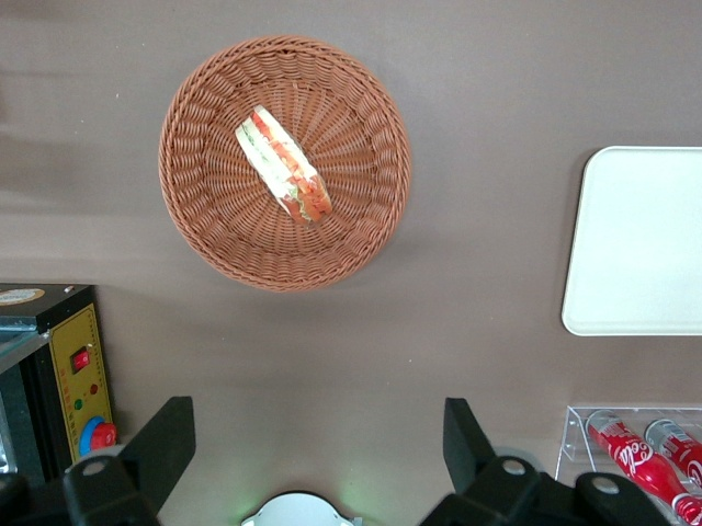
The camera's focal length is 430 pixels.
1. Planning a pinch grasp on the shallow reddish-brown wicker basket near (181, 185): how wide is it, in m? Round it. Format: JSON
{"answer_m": 0.29}
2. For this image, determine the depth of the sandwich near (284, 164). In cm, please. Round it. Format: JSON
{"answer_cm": 44}
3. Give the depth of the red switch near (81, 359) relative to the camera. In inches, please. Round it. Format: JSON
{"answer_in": 22}
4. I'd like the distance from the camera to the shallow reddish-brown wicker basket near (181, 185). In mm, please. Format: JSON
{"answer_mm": 510}
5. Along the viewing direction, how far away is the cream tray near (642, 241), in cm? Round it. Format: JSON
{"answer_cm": 58}
